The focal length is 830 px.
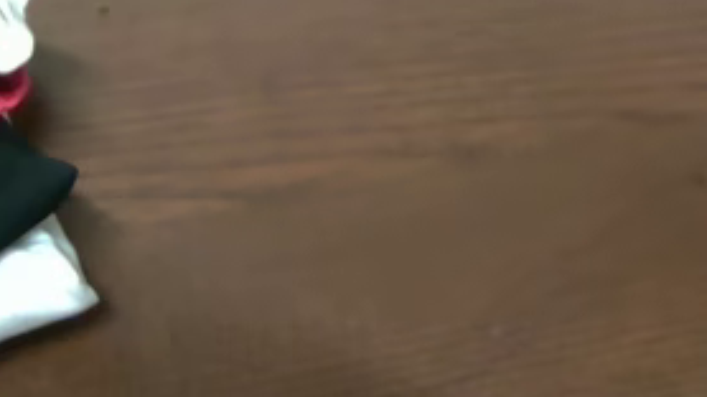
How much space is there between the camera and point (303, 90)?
1.239 ft

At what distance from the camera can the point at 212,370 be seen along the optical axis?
0.907ft

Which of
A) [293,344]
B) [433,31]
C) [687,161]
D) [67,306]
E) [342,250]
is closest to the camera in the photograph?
[67,306]

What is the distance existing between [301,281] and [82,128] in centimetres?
13.1

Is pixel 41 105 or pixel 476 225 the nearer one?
pixel 476 225

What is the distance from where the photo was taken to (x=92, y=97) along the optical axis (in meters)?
0.376

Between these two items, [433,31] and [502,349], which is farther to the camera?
[433,31]

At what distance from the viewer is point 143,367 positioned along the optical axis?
10.94 inches

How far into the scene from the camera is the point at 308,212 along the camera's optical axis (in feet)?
1.066

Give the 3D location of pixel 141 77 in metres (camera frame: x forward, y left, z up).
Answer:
(0.386, 0.099, 0.057)

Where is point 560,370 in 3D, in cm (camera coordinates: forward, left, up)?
(27.3, -6.8, -5.6)

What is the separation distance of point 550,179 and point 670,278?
0.062m

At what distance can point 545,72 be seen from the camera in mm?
384

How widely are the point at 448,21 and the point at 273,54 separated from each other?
91 mm

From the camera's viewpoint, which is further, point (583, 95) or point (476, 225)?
point (583, 95)

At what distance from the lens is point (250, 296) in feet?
0.974

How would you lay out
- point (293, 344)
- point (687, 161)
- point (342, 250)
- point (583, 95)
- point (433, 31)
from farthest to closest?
point (433, 31), point (583, 95), point (687, 161), point (342, 250), point (293, 344)

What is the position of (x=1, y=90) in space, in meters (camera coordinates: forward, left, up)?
(0.274, 0.116, 0.036)

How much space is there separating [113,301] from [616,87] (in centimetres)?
23.7

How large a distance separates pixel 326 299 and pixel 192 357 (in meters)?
0.050

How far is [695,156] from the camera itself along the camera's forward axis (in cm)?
34.2

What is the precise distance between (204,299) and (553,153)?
154 mm

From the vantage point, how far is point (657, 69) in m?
0.384
